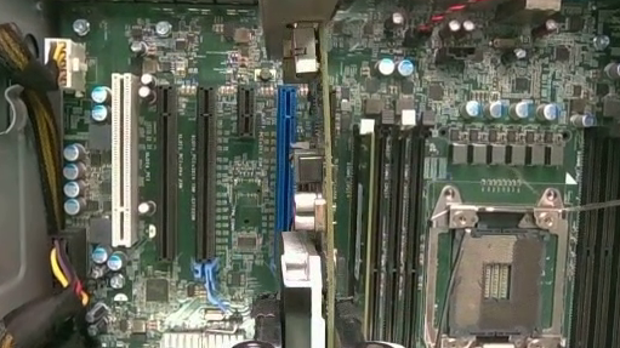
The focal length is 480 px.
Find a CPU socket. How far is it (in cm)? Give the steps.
Position in the image: (501, 279)
Opposite edges: (423, 272), (564, 273)
Span in the image = √((564 - 423)² + (273 - 272)²) = 141 px
Physical span ≈ 7.8 cm
Depth = focal length · physical span / span in the image = 480 · 7.8 / 141 = 26.6 cm
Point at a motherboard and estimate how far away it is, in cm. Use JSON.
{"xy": [217, 224], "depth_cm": 25.1}
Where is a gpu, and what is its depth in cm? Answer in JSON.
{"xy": [303, 297], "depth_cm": 13.1}
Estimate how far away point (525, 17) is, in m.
0.233
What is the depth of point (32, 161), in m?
0.229
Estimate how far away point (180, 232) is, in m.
0.251
